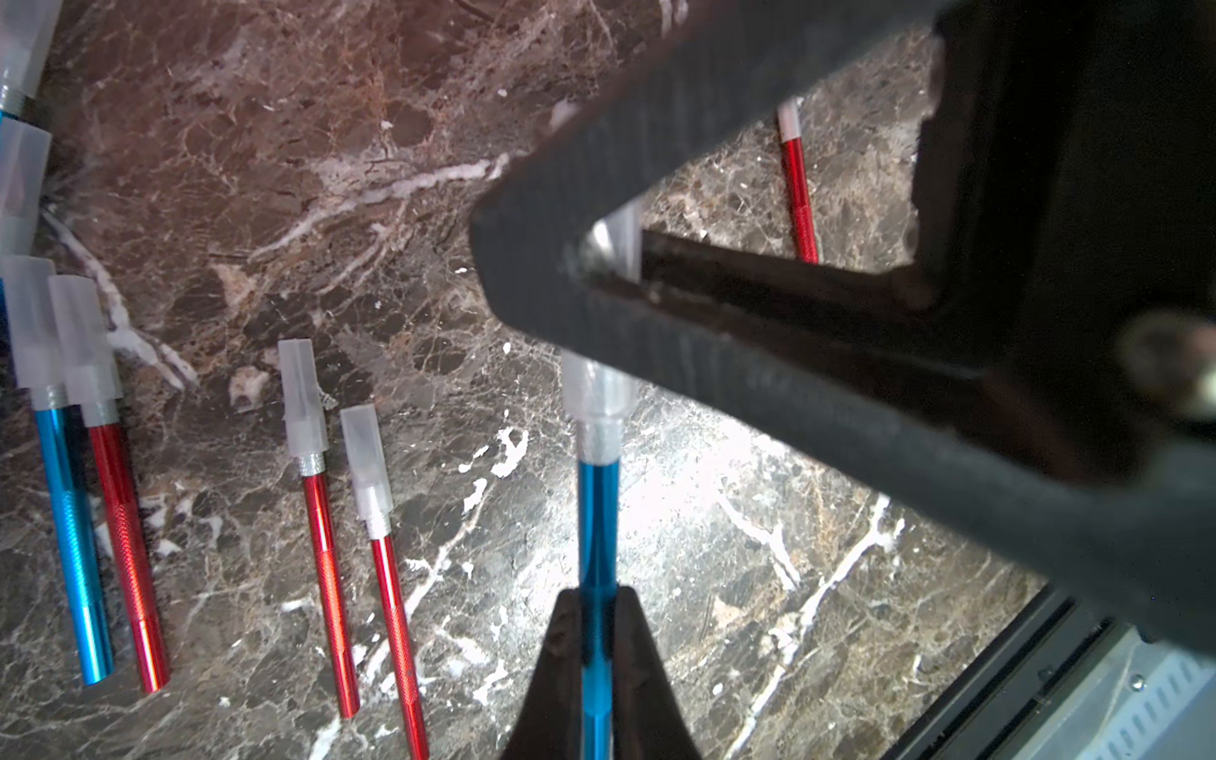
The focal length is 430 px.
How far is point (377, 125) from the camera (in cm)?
16.4
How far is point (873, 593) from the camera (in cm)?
22.0
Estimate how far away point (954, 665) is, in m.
0.233
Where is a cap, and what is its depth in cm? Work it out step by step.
Pixel: (361, 429)
Endpoints: (356, 407), (380, 537)
Apparent span = √((380 − 356)² + (537 − 407)²) = 132 px
Actual span ≈ 4.9 cm
Distance from the camera = focal length × actual span / apparent span = 430 × 4.9 / 132 = 16.0 cm
